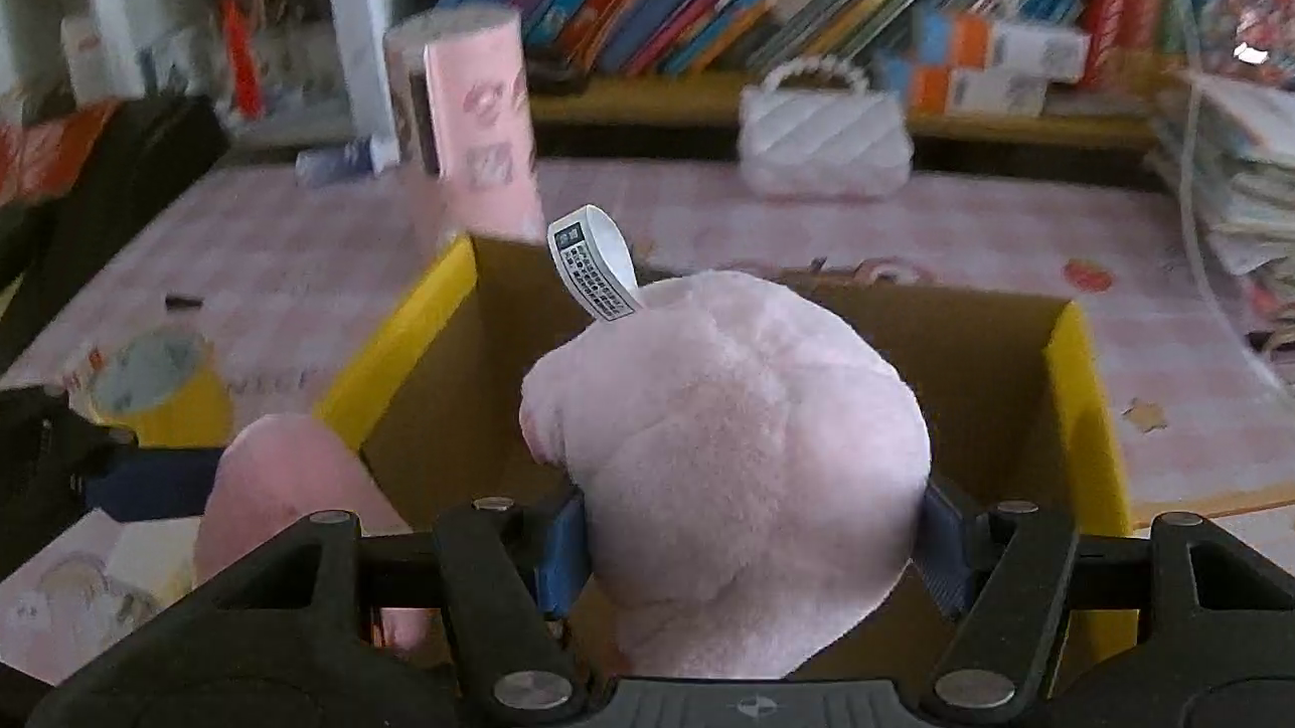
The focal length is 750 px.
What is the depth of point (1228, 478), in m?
0.329
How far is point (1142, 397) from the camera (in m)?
0.381
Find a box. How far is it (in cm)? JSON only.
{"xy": [981, 350], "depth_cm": 27.2}
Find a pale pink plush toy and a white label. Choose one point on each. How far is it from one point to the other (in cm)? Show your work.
Pale pink plush toy: at (750, 471), depth ≈ 10.5 cm
White label: at (589, 269), depth ≈ 12.3 cm
Offset in the image plane ≈ 4.0 cm
Depth offset = 12.3 - 10.5 = 1.8 cm
Distance = √(offset in the image plane² + depth offset²) = √(4.0² + 1.8²) = 4.4 cm
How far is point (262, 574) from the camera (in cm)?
6.8
